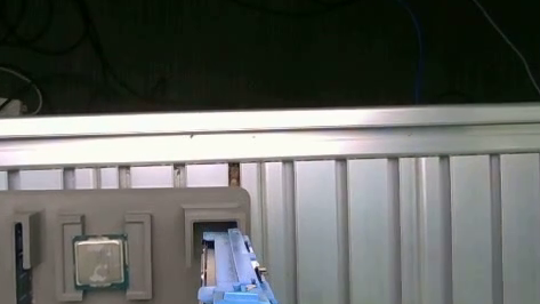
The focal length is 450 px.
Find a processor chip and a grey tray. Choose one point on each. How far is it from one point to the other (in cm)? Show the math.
Processor chip: at (97, 262), depth ≈ 30.6 cm
Grey tray: at (5, 210), depth ≈ 31.4 cm
Difference across the image ≈ 7.5 cm
Depth difference = 31.4 - 30.6 = 0.8 cm
Total distance = sqrt(difference across the image^2 + depth difference^2) = sqrt(7.5^2 + 0.8^2) = 7.5 cm
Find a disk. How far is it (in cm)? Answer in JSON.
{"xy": [239, 296], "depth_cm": 14.4}
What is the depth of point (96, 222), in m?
0.314
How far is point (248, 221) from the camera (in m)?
0.325
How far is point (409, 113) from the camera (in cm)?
33.6
